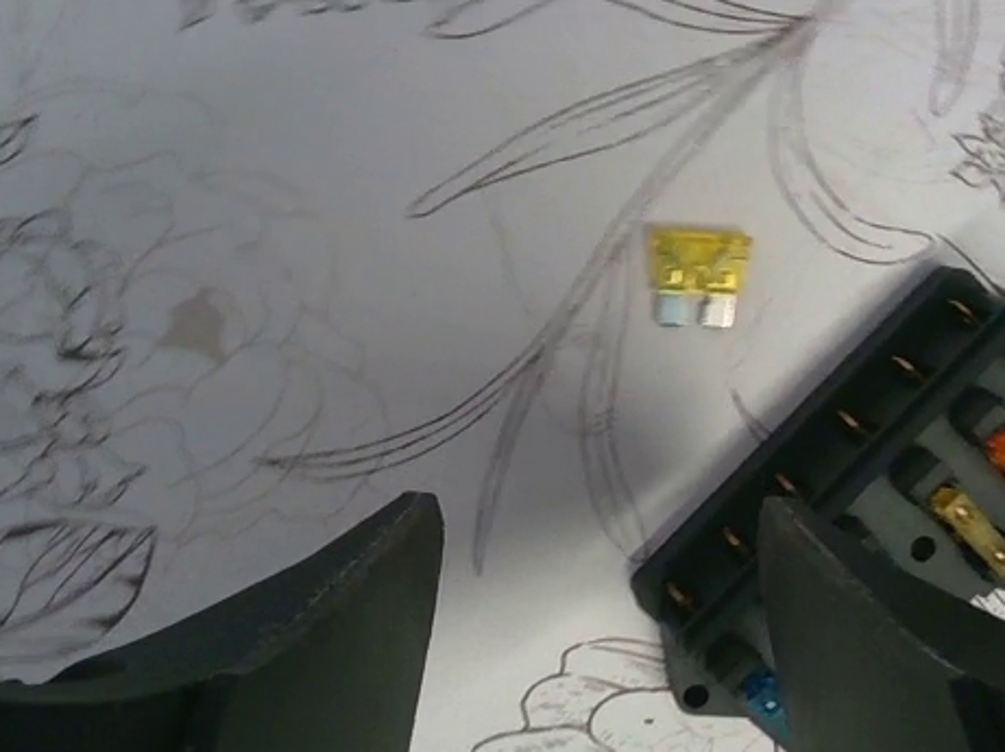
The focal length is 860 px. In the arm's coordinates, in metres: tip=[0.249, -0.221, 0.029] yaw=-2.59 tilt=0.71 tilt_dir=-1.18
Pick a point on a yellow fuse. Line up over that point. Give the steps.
Yellow fuse: at (951, 504)
Spot straight below the gripper: (559, 476)
Offset right in the picture ≈ 0.064 m
Offset up in the picture ≈ 0.003 m
Picture right, in the arm's axes = (cos(yaw), sin(yaw)) = (cos(-2.59), sin(-2.59)) = (-0.852, -0.524)
Picture up, in the arm's axes = (-sin(yaw), cos(yaw)) = (0.524, -0.852)
Move = offset right * picture right + offset up * picture up = 0.064 * (-0.852, -0.524) + 0.003 * (0.524, -0.852) = (-0.053, -0.036) m
New position = tip + move = (0.249, -0.221) + (-0.053, -0.036) = (0.196, -0.257) m
Length of the move = sqrt((-0.053)^2 + (-0.036)^2) = 0.064 m
Lined up already (within 0.02 m)? 0.064 >= 0.02, so no
